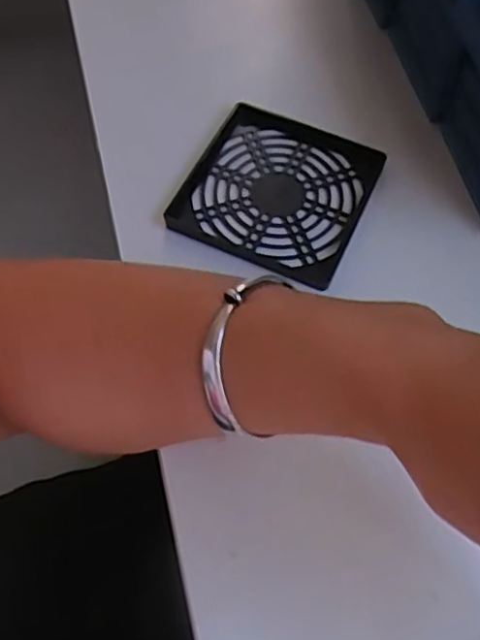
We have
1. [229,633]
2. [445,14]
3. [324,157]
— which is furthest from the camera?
[324,157]

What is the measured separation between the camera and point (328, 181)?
36.5 cm

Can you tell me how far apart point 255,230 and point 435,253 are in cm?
10.3

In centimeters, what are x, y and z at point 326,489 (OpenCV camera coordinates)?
(3.6, 7.0, 27.2)

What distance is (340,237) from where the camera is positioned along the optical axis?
13.73 inches

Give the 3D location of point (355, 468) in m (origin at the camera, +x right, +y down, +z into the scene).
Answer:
(0.049, 0.062, 0.272)

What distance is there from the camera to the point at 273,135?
37.7 cm

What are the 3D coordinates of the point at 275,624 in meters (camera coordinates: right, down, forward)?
(0.015, 0.122, 0.269)

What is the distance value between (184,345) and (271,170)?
0.17 m

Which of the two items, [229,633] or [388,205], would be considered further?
[388,205]

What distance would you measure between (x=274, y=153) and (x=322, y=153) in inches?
1.14

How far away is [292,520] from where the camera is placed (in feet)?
0.89

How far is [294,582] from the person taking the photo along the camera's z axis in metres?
0.27

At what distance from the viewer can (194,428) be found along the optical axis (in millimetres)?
257

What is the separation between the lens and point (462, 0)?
29.8cm

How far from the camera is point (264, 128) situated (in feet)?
1.24

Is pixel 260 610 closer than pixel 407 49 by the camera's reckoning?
Yes

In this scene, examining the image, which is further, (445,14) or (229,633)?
(445,14)

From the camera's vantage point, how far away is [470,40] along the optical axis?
0.31m

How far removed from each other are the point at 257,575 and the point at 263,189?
20.1 cm

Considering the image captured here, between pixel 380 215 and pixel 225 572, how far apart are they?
199mm

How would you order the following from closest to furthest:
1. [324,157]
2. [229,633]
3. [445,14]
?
1. [229,633]
2. [445,14]
3. [324,157]

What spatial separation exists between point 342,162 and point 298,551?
0.702 ft
